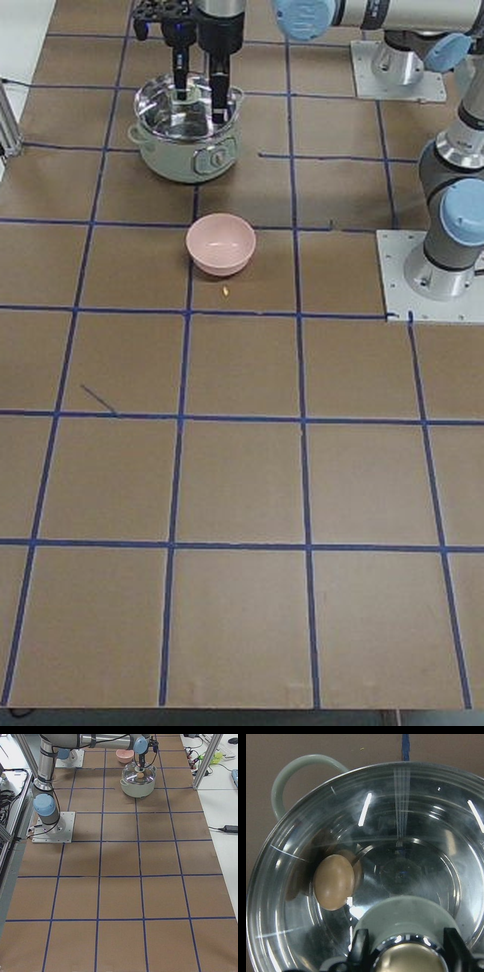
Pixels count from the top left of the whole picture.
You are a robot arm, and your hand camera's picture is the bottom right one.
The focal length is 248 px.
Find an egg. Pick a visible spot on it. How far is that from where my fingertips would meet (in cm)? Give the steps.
Where the fingertips would meet: pixel (405, 943), depth ≈ 16.0 cm
Egg: pixel (334, 881), depth ≈ 24.6 cm
Forward = object depth - fingertip depth = 24.6 - 16.0 = 8.6 cm
Right of the fingertips ≈ -6.4 cm
Down from the fingertips ≈ -2.9 cm
Distance = √(forward² + right² + down²) = √(8.6² + (-6.4)² + (-2.9)²) = 11.1 cm
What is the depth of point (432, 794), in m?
0.197
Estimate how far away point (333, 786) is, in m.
0.186
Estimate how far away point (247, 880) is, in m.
0.329
